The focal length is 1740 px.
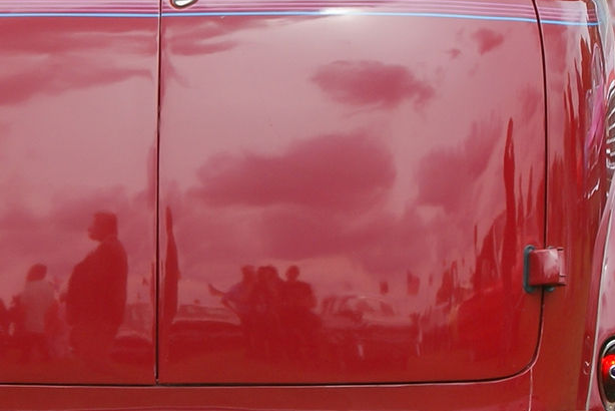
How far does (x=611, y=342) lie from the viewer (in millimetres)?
3671

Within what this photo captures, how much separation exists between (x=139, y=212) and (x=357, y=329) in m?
0.49

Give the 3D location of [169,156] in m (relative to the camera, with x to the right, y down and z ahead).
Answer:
(-0.27, -0.10, 3.44)

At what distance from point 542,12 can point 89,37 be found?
934mm

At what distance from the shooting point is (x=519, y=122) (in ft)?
11.6

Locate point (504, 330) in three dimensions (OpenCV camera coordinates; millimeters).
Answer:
(392, 248, 3536)

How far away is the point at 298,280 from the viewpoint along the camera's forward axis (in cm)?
345

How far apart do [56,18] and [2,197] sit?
379 millimetres

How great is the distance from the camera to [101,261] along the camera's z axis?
11.3 feet

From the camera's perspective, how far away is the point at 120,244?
3433 millimetres

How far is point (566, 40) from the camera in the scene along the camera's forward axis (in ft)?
11.8

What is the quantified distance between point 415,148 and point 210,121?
1.34 feet

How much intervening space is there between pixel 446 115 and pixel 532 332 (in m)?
0.47

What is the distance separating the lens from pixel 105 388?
3464 mm

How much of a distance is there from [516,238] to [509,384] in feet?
0.97

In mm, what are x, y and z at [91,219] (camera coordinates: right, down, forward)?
(-427, 27, 3436)

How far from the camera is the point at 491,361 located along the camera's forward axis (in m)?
3.54

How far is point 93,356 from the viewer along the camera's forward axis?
136 inches
